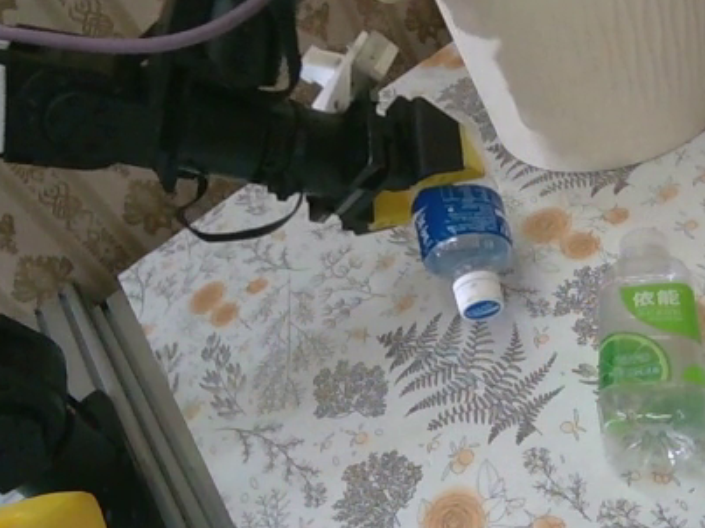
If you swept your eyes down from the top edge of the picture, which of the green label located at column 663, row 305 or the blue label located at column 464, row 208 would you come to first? the blue label
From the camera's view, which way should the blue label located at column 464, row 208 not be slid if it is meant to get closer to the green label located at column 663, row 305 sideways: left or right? left
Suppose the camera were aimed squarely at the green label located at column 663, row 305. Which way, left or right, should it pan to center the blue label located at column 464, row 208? left
